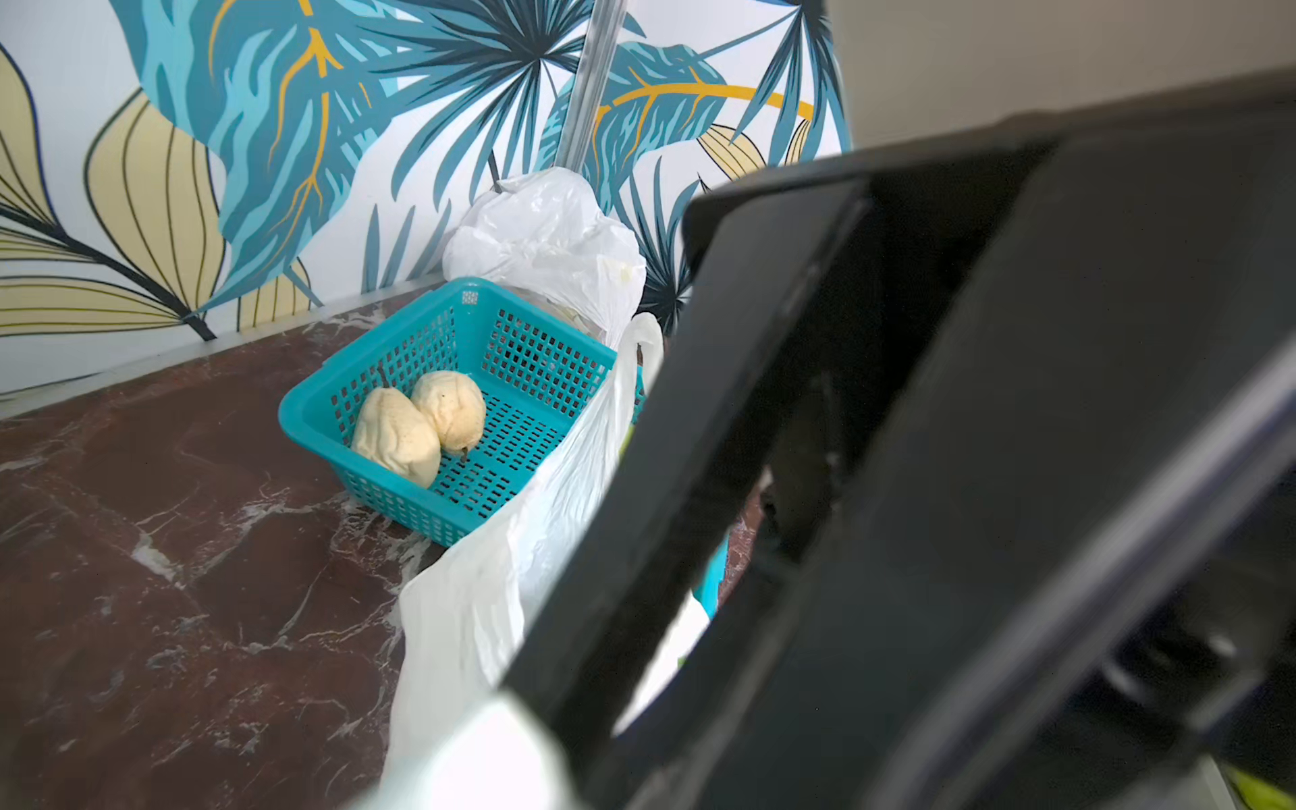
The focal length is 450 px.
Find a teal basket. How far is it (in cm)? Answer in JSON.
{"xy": [537, 369], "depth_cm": 53.5}
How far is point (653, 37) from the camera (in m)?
0.664
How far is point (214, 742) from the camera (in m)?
0.275
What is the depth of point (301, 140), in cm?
43.9
